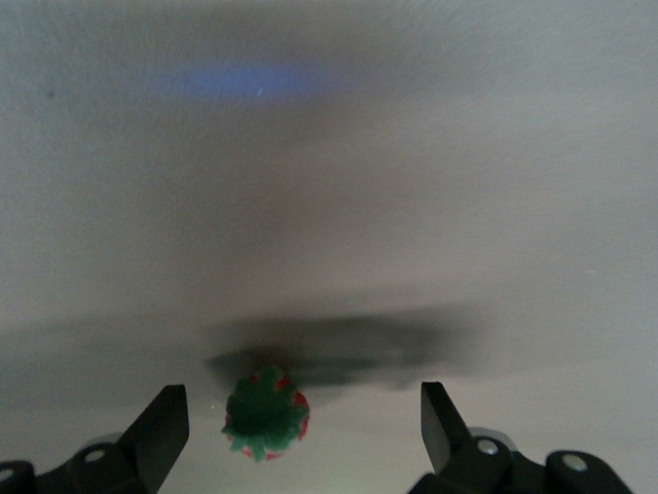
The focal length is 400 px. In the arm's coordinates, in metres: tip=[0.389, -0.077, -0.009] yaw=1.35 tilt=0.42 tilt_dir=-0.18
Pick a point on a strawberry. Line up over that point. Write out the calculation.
Strawberry: pixel (265, 415)
Spot straight below the gripper: (305, 393)
Offset right in the picture ~ -0.014 m
Offset up in the picture ~ 0.007 m (measured in the arm's xy plane; from this camera angle, the point appears below the landing spot)
Picture right, in the arm's axes = (cos(yaw), sin(yaw)) = (cos(1.35), sin(1.35)) = (0.219, 0.976)
Picture up, in the arm's axes = (-sin(yaw), cos(yaw)) = (-0.976, 0.219)
Move = offset right * picture right + offset up * picture up = -0.014 * (0.219, 0.976) + 0.007 * (-0.976, 0.219) = (-0.010, -0.012) m
New position = tip + move = (0.389, -0.077) + (-0.010, -0.012) = (0.379, -0.089) m
Distance to move = sqrt((-0.010)**2 + (-0.012)**2) = 0.016 m
Lined up to begin with (within 0.02 m)? 0.016 < 0.02, so yes
